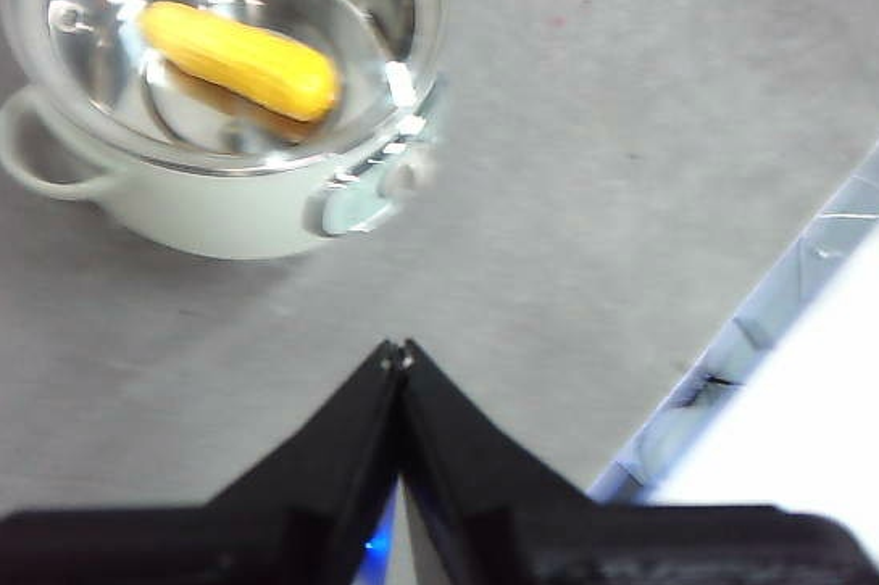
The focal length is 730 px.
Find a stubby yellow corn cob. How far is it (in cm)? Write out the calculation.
Position in the image: (265, 66)
Edges: (141, 13), (334, 98)
Span in the image = √((334 - 141)² + (98 - 13)²) = 211 px
Real span ≈ 13.5 cm
Depth = focal length × real span / span in the image = 730 × 13.5 / 211 = 46.7 cm
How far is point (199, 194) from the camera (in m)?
0.383
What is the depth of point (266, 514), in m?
0.057
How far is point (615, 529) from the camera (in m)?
0.055
